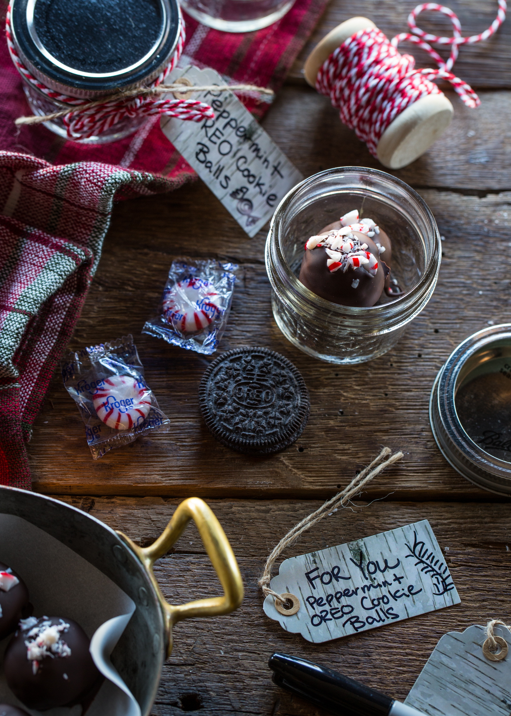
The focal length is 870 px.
will need to grip the glass mason jar with cookie ball located at (404,276), how wide is it
[cm] 7.1
What length does the birch-patterned gift tag located at (364,584) have, in cm? 7.2
Give me the depth of the jute twine located at (145,91). [cm] 34.5
What's the distance from my viewpoint to the glass mason jar with cookie ball located at (404,276), in cm? 36.7
